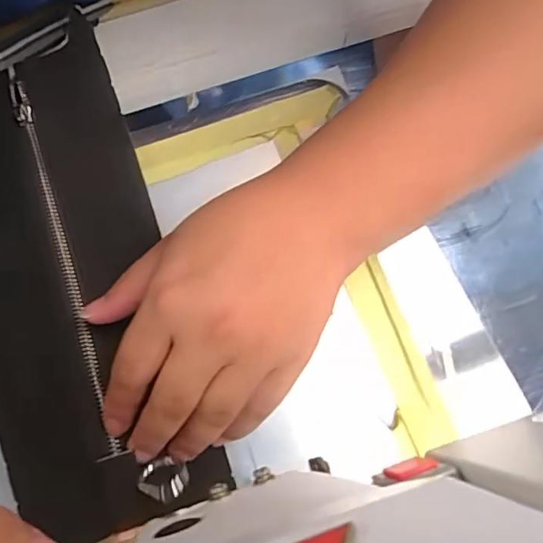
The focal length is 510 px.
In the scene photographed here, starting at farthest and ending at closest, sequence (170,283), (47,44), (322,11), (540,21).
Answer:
(322,11)
(47,44)
(540,21)
(170,283)

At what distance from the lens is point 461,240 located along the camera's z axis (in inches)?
13.05

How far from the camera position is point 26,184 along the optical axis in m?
0.297

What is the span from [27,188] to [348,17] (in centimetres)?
25.4

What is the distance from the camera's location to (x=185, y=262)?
23.7 centimetres

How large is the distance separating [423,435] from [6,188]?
0.921 ft

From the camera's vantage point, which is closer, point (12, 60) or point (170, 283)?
point (170, 283)

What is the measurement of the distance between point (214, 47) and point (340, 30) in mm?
89

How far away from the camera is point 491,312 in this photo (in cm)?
32.1

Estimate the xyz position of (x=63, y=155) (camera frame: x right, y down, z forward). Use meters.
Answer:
(-0.128, -0.071, 0.298)

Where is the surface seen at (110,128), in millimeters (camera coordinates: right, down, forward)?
(-101, -89, 307)

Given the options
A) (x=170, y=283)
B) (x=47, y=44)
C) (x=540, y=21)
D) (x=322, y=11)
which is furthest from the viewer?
(x=322, y=11)

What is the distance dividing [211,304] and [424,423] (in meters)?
0.146

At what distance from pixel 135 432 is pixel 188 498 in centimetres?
4.2

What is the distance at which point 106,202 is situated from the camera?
296 mm

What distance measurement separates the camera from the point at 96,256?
0.292m

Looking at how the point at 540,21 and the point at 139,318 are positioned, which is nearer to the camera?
the point at 139,318

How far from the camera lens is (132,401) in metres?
0.247

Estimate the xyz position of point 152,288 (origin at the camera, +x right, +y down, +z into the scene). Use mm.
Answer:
(-57, 8, 235)

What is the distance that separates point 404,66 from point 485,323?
0.493 feet

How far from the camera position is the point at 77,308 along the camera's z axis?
281 mm

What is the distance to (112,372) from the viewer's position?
24.4 cm
